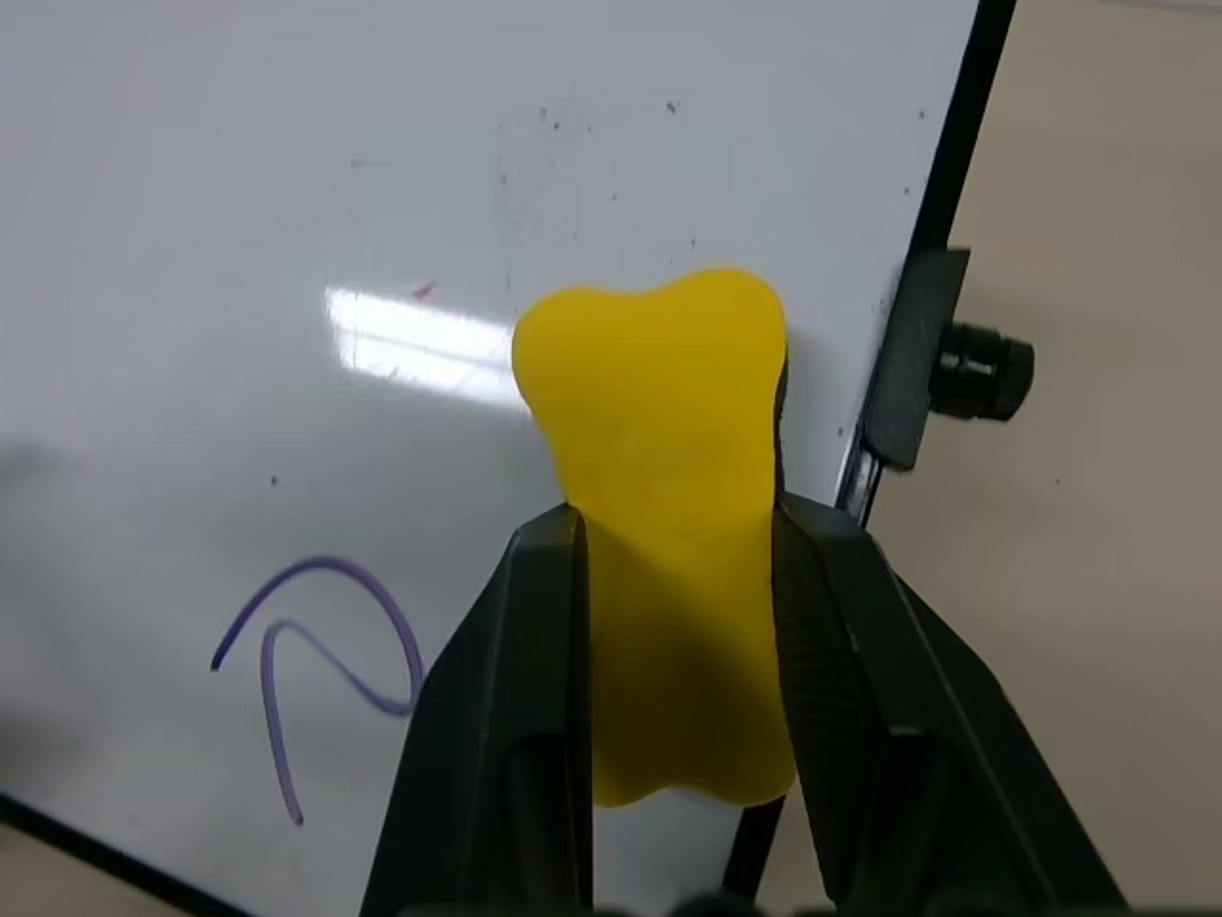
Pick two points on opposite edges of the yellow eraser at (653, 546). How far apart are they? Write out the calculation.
Physical size ≈ 6.4 cm
Opposite edges: (648, 290), (658, 789)
Size in the image = sqrt((658 - 648)^2 + (789 - 290)^2) = 499 px
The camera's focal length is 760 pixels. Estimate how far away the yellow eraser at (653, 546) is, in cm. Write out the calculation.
Distance from the camera = focal length * physical size / size in the image = 760 * 6.4 / 499 = 9.7 cm
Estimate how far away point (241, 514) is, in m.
0.129
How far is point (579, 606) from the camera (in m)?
0.080
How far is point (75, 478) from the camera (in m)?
0.137
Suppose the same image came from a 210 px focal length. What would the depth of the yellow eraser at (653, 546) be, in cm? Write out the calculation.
Distance from the camera = focal length * physical size / size in the image = 210 * 6.4 / 499 = 2.7 cm
